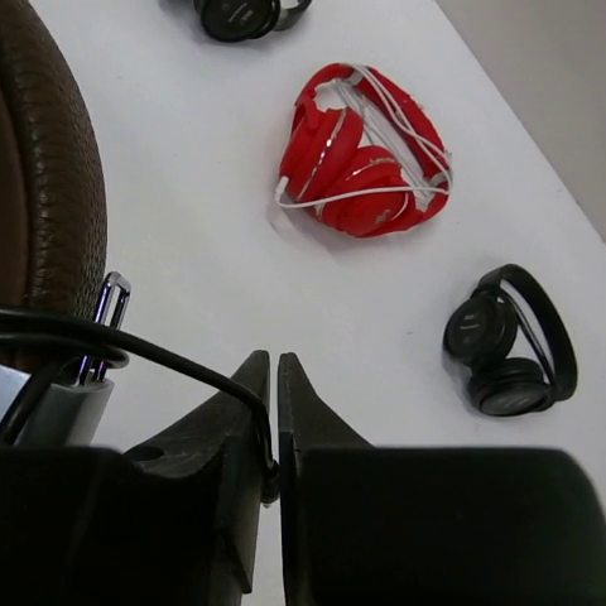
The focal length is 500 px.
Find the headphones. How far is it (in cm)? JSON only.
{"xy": [506, 385], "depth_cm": 44.7}
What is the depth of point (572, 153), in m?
0.620
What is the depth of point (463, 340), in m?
0.466
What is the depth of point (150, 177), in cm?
40.1
